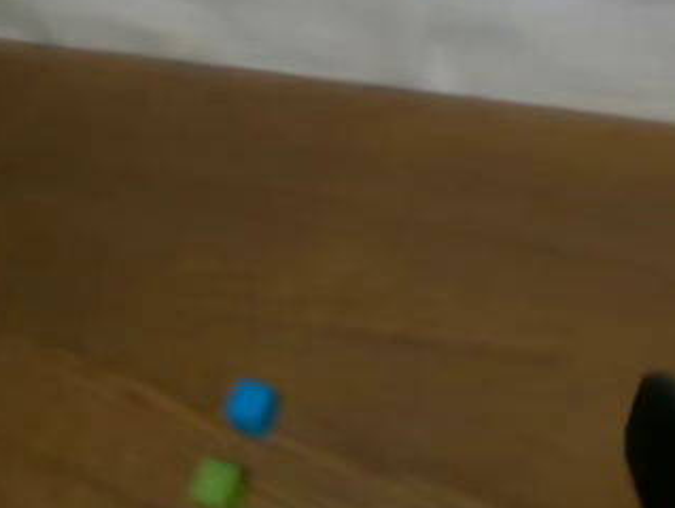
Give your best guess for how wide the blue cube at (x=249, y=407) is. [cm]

3.8 centimetres

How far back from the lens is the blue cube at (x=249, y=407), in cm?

48.9 centimetres

